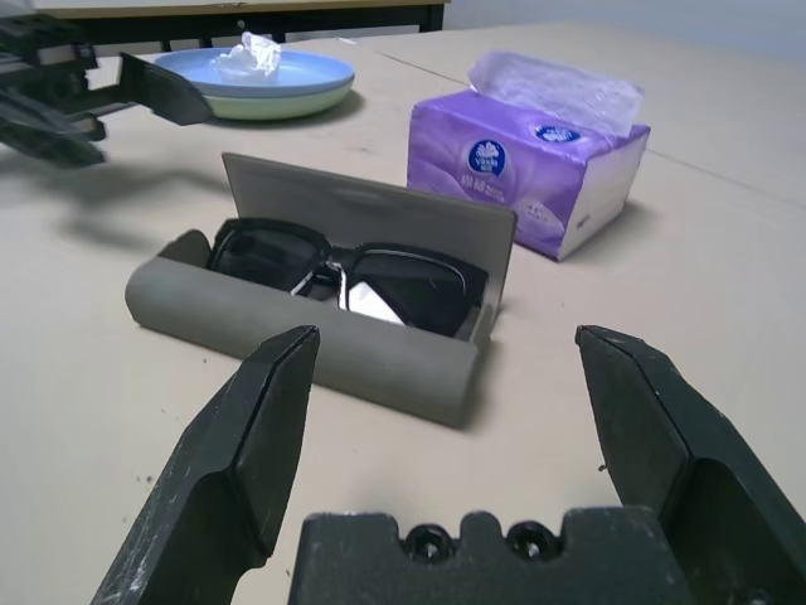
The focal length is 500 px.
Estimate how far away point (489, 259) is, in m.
0.235
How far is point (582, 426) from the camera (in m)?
0.198
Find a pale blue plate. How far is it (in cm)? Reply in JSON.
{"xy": [306, 74], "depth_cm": 56.0}
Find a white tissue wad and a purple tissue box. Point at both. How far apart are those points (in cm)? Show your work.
White tissue wad: at (600, 103), depth ≈ 29.2 cm
Purple tissue box: at (485, 150), depth ≈ 29.1 cm
Difference in the image plane ≈ 7.4 cm
Depth difference = 29.2 − 29.1 = 0.1 cm
Distance = √(difference in the image plane² + depth difference²) = √(7.4² + 0.1²) = 7.4 cm
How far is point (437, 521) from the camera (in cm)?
16.2
